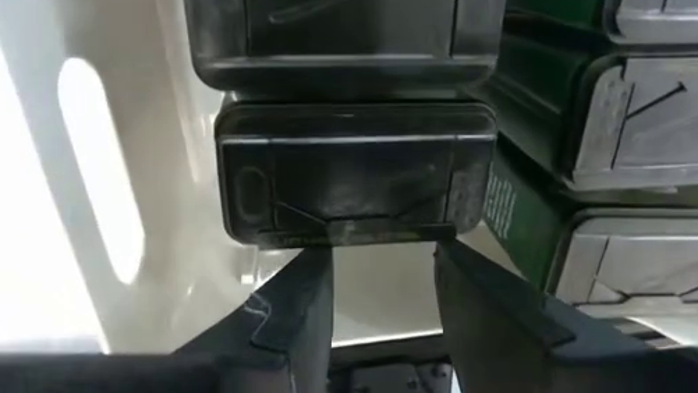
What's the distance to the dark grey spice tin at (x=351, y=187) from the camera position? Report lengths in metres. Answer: 0.095 metres.
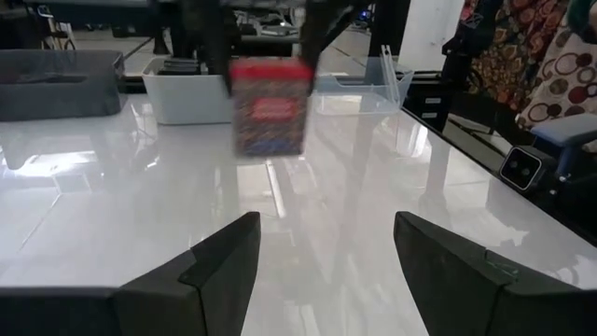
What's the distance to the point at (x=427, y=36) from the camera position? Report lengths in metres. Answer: 4.025 metres.
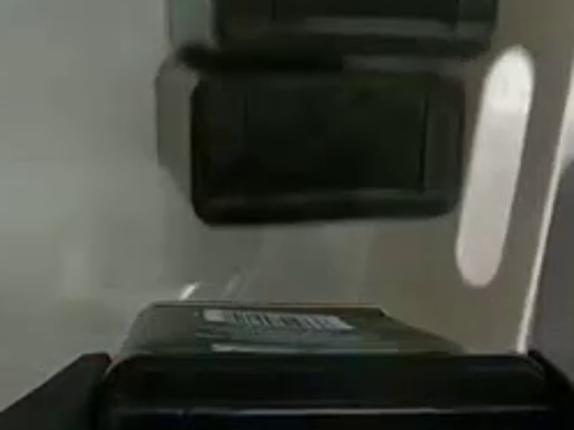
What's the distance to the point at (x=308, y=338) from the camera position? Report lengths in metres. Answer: 0.111 metres.
